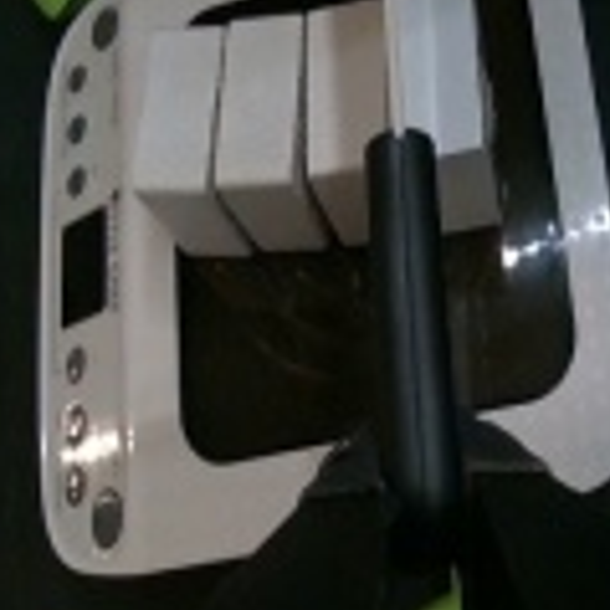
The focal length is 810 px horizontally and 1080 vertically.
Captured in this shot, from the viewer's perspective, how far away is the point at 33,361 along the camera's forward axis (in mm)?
286

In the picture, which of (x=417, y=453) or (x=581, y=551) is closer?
(x=581, y=551)

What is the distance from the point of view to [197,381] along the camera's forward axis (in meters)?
0.244

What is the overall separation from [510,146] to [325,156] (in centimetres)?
6.2

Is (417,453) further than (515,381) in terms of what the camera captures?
No

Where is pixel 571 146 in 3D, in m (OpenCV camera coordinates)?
(0.074, -0.033, 0.218)

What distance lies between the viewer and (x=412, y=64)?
0.197 metres

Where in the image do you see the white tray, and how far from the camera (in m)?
[545,248], 0.219 m

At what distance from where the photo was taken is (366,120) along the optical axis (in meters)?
0.198

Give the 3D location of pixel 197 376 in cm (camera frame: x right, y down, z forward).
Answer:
(-3.1, 1.6, 24.4)

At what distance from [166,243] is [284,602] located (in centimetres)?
16.9

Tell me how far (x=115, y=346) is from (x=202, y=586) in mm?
61

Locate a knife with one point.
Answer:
(397,69)

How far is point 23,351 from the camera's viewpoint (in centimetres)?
28.8

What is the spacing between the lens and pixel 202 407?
0.241m

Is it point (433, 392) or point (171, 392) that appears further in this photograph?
point (171, 392)

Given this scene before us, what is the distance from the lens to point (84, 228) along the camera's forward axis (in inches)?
10.31

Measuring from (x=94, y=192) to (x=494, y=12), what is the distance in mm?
130

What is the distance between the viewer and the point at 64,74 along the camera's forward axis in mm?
282
